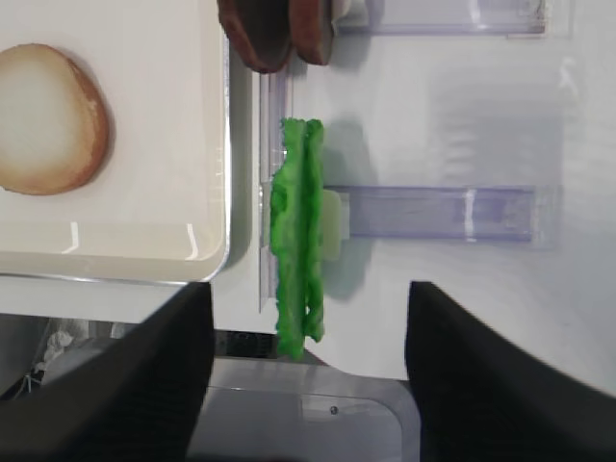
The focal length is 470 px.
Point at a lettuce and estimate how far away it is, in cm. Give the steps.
Pixel: (297, 232)
Endpoints: (296, 119), (297, 358)
Span in the image = sqrt((297 - 296)^2 + (358 - 119)^2) = 239 px
Real span: about 10.8 cm
Depth = focal length * real span / span in the image = 470 * 10.8 / 239 = 21.2 cm
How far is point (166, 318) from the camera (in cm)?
9.6
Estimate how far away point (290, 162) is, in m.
0.194
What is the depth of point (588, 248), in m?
0.289
